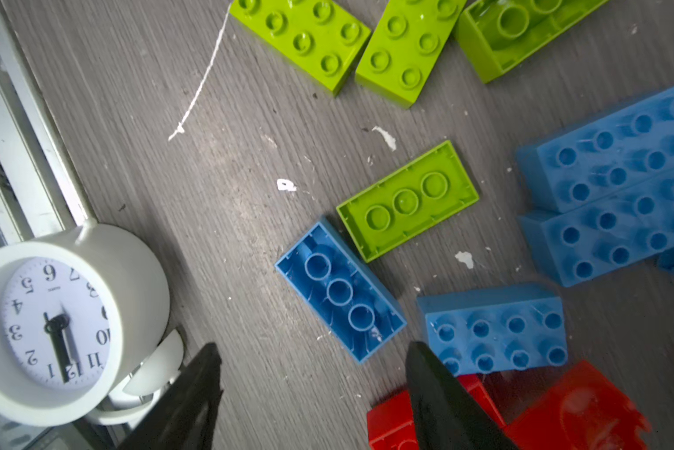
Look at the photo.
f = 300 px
**Suppose the gripper picks items starting from the bottom of the frame and working up. Which of the blue brick at (332, 279) or the red block at (585, 415) does it pick second?**
the blue brick

**Would shifting the red block at (585, 415) a little to the left in the picture bring it closer to the blue brick at (332, 279) there?**
yes

**Horizontally in the camera view, the space between the blue brick at (332, 279) and the red block at (585, 415) lies on which side of the red block at (585, 415), right or left?**
left

